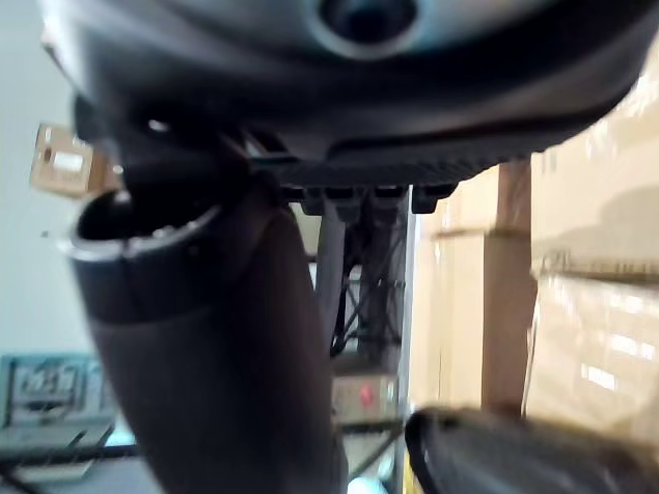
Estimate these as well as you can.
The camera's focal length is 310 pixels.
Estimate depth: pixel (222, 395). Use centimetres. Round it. I'd estimate 6cm.
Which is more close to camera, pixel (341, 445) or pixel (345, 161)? Pretty sure it's pixel (345, 161).
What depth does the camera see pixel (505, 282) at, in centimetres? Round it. Estimated at 29cm.
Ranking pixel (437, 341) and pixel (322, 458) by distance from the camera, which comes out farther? Farther: pixel (437, 341)
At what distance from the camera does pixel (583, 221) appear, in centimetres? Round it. Approximately 23cm.
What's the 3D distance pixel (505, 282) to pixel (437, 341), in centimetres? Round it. About 12cm.
